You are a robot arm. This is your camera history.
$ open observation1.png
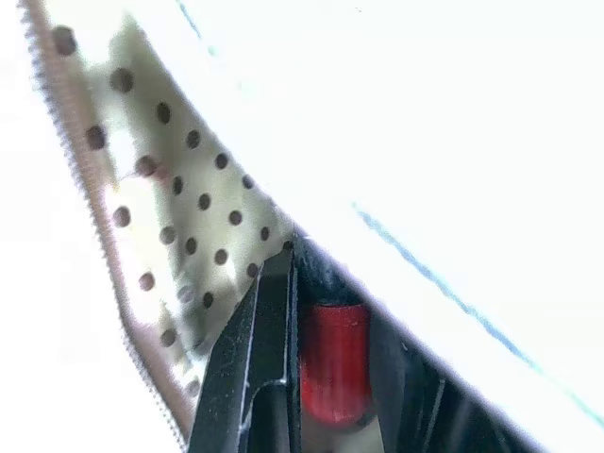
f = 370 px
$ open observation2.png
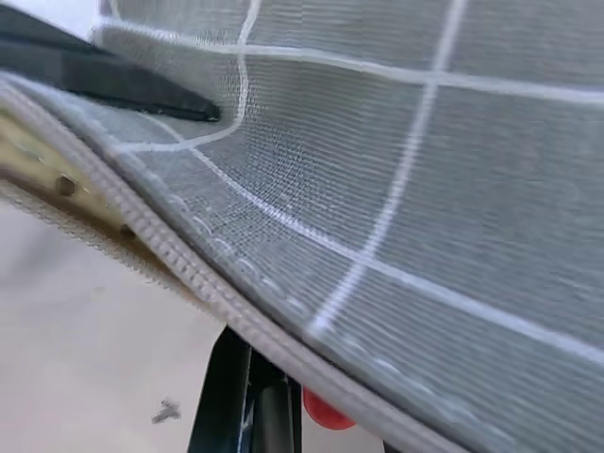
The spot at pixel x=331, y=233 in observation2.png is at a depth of 0.067 m.
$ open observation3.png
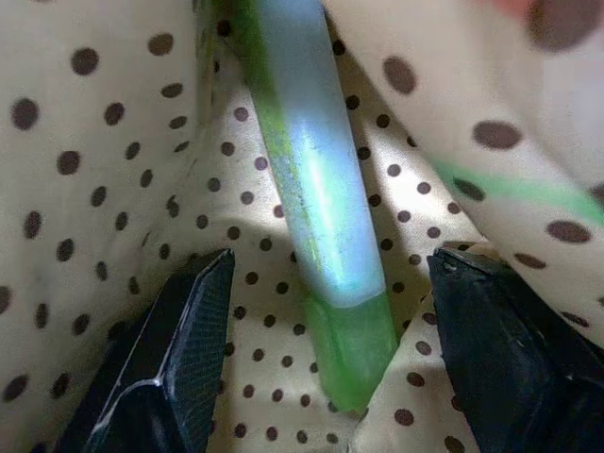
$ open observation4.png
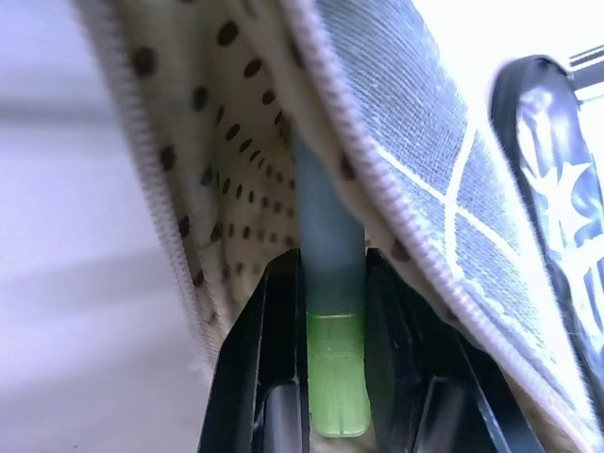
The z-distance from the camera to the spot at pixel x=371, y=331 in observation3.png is 0.096 m.
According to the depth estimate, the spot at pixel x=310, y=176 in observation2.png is 0.074 m from the camera.
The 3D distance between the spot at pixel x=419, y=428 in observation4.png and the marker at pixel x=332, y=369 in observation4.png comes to 0.030 m.
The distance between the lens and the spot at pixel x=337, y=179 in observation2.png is 0.074 m.
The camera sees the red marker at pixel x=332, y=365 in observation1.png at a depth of 0.081 m.
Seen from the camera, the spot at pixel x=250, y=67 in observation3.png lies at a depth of 0.081 m.
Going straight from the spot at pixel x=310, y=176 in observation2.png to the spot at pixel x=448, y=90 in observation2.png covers 0.031 m.
